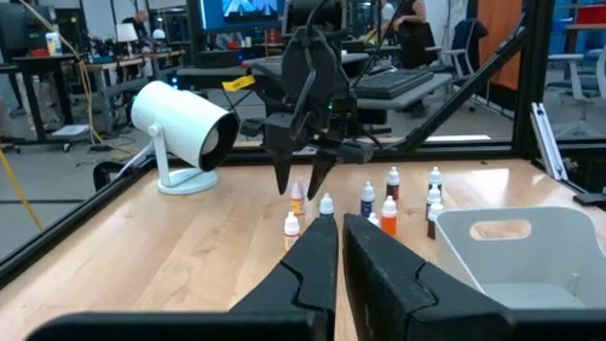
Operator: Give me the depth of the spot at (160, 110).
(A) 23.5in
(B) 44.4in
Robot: A
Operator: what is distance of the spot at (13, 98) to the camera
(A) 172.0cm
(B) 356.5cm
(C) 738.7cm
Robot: B
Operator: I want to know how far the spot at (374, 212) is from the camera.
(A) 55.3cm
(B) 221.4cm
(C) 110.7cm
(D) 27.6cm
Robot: A
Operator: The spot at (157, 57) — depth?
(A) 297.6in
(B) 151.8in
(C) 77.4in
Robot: B
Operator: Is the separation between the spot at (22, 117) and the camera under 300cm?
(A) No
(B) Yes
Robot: A
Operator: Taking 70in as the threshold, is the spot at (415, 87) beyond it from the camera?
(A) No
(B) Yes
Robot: A
